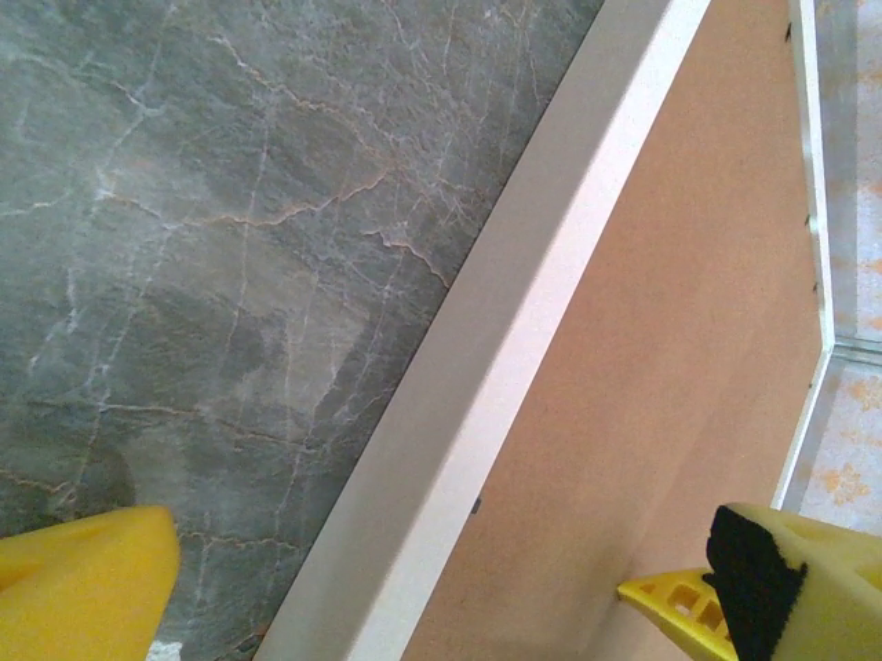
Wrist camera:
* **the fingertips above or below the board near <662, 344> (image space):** below
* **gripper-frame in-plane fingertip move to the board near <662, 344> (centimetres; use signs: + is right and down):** (9.1, 3.0)
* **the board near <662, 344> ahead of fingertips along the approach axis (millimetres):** 131
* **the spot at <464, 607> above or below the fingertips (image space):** below
